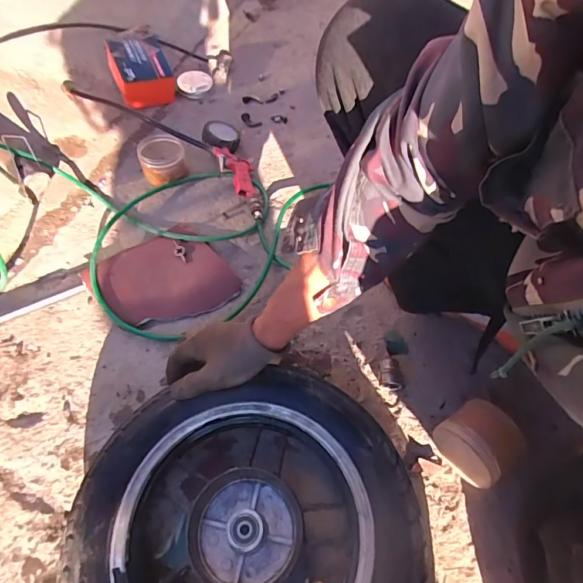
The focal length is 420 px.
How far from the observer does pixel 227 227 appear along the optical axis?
0.76 meters

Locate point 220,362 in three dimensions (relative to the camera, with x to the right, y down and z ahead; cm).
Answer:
(-8.1, 8.0, 47.9)

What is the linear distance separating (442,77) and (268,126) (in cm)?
67.8

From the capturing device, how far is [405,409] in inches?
22.88

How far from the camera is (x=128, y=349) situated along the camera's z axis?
62.9cm

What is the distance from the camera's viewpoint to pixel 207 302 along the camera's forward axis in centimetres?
66.9

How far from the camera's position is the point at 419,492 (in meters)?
0.53

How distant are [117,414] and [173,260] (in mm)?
254

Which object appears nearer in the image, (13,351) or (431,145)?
(431,145)

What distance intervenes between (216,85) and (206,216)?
399mm

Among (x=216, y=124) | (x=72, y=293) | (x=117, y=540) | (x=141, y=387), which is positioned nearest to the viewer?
(x=117, y=540)

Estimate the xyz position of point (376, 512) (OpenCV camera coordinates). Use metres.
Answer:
(0.090, 0.233, 0.446)

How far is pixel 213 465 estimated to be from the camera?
549 millimetres

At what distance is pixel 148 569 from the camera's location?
47.5 cm

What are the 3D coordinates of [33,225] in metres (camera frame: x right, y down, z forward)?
(-0.455, -0.117, 0.744)

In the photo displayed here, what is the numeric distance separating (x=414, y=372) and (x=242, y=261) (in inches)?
12.96

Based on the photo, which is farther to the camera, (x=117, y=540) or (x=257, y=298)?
(x=257, y=298)

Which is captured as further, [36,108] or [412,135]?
[36,108]

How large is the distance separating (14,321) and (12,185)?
26.8 cm

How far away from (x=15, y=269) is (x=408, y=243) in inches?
25.41

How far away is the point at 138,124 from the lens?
888 mm

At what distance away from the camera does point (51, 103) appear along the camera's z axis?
85.3cm

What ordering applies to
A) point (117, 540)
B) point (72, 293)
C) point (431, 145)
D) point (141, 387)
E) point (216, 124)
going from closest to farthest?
point (431, 145)
point (117, 540)
point (141, 387)
point (72, 293)
point (216, 124)
